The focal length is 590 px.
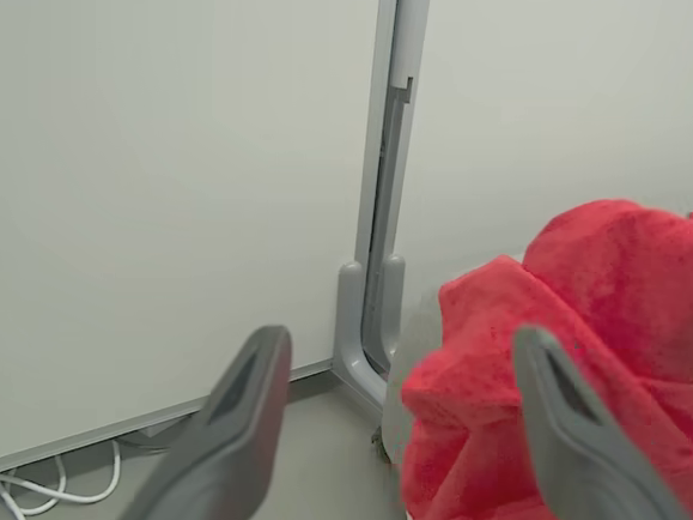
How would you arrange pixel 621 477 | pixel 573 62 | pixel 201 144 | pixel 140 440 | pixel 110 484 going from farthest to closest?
pixel 573 62, pixel 140 440, pixel 110 484, pixel 201 144, pixel 621 477

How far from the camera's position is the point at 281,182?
2.467ft

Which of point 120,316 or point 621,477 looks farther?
point 120,316

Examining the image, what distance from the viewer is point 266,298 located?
807mm

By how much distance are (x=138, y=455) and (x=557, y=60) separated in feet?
2.802

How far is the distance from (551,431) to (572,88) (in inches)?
39.49

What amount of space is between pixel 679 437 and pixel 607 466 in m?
0.132

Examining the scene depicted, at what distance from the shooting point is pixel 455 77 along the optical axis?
829 mm

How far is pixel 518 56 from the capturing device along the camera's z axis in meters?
0.870

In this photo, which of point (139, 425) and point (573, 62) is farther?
point (573, 62)

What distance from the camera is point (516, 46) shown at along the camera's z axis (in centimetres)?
86.0

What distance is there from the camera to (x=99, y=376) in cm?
71.9

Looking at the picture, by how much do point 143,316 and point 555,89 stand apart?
2.328 feet

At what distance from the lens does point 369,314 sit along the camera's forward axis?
925 mm

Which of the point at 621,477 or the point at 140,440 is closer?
the point at 621,477

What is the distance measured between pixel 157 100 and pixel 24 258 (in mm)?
209

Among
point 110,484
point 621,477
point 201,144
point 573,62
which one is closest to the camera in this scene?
point 621,477

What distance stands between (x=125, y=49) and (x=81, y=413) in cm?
41.7

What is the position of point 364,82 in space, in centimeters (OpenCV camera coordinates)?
(2.5, -22.5, 76.1)

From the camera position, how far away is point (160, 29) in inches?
24.25

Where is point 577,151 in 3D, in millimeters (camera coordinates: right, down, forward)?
(418, -198, 1032)

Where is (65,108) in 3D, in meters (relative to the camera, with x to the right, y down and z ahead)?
(-0.265, -0.143, 0.598)

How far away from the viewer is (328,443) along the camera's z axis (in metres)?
0.849
